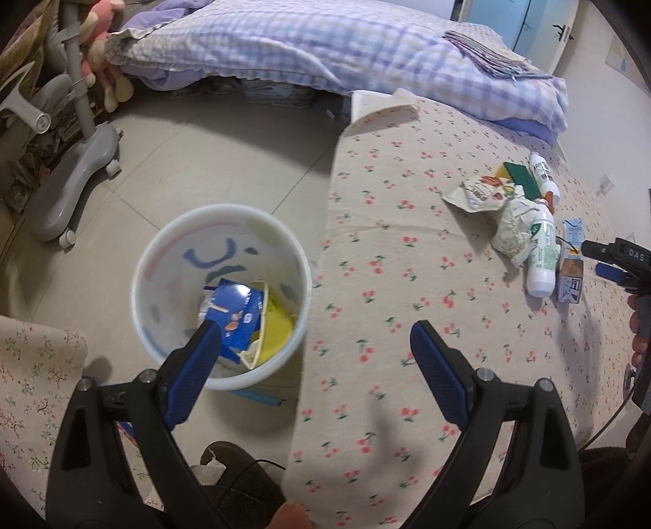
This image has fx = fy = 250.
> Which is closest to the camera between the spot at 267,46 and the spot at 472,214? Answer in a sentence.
Looking at the spot at 267,46 and the spot at 472,214, the camera sits closer to the spot at 472,214.
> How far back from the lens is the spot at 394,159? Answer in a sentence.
The spot at 394,159 lies at roughly 288 millimeters from the camera.
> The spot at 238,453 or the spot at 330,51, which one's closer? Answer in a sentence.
Depth-wise, of the spot at 330,51 and the spot at 238,453, the nearer is the spot at 238,453.
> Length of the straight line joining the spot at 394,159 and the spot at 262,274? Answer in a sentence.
The segment joining the spot at 394,159 and the spot at 262,274 has a length of 246 millimeters.
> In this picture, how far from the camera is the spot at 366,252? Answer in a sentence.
In camera coordinates, the spot at 366,252 has a depth of 230 millimeters.
